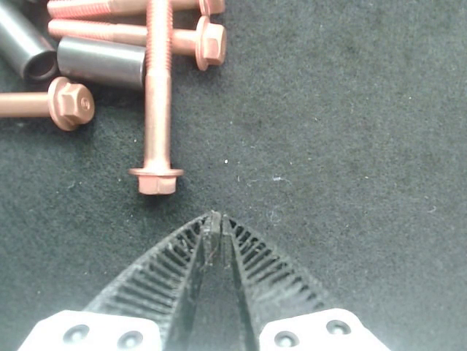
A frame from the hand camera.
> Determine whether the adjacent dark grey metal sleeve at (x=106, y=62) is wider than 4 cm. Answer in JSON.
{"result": false}
